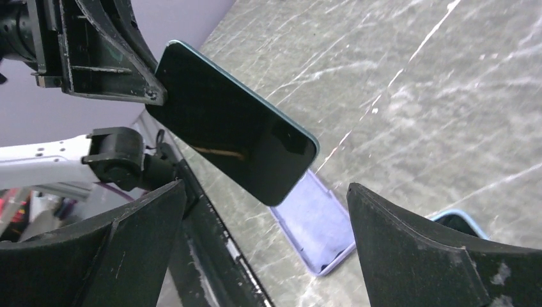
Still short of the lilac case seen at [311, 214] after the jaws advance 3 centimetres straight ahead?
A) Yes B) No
A) Yes
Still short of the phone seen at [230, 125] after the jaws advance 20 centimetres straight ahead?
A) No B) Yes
A) No
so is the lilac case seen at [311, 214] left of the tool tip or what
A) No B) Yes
A) No
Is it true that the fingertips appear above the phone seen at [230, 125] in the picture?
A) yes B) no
B) no
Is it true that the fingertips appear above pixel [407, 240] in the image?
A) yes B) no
A) yes
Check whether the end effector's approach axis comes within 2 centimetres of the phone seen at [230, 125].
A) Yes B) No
B) No
